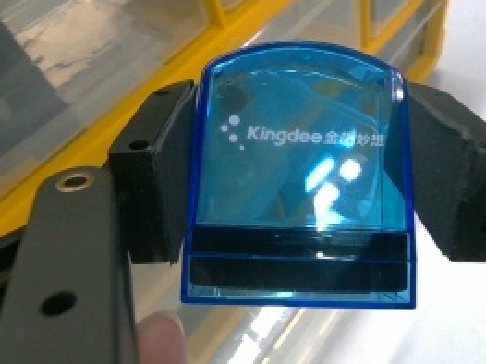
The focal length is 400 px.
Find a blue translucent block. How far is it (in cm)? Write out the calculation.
Location: (300, 233)
Opposite edges: (298, 305), (304, 43)
Size in the image = sqrt((304 - 298)^2 + (305 - 43)^2) = 262 px
Real size ≈ 6.5 cm
Distance = focal length * real size / size in the image = 400 * 6.5 / 262 = 9.9 cm
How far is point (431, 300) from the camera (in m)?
0.289
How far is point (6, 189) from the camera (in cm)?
13.5
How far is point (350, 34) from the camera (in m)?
0.272
